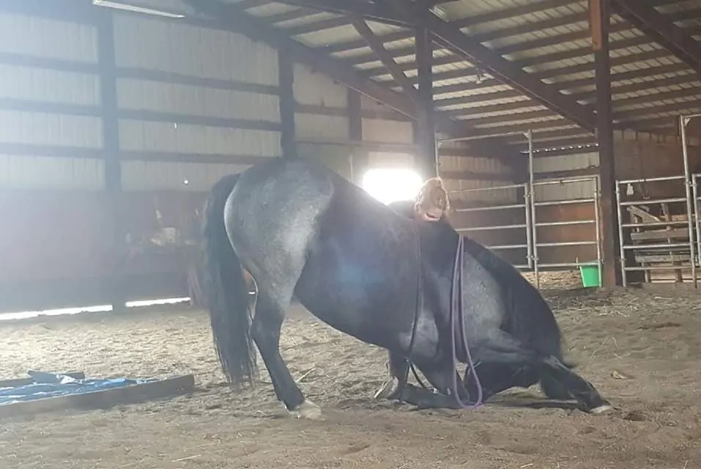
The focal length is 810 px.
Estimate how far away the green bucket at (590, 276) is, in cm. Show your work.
Opposite edges: (589, 263), (589, 287)
Real size: about 31.8 cm
Apparent size = 287 - 263 = 24 px
Depth = focal length * real size / apparent size = 810 * 31.8 / 24 = 1073.2 cm
